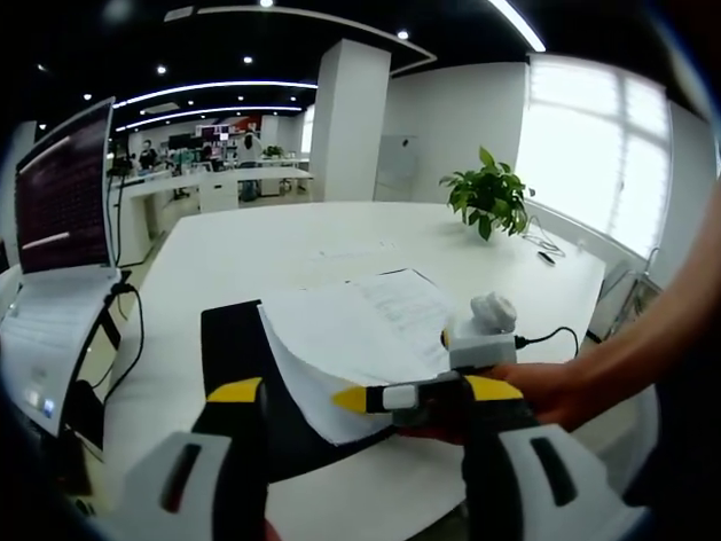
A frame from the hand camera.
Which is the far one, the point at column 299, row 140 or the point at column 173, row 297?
The point at column 299, row 140
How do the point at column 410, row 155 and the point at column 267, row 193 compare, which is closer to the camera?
The point at column 410, row 155
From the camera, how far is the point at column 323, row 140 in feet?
Approximately 8.7 ft
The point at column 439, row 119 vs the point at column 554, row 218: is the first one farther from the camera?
Yes
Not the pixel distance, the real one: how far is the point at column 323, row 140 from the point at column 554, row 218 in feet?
Approximately 9.0 ft
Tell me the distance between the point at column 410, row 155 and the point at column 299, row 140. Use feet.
Approximately 15.8 ft
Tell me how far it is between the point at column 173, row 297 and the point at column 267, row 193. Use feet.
Approximately 15.9 ft
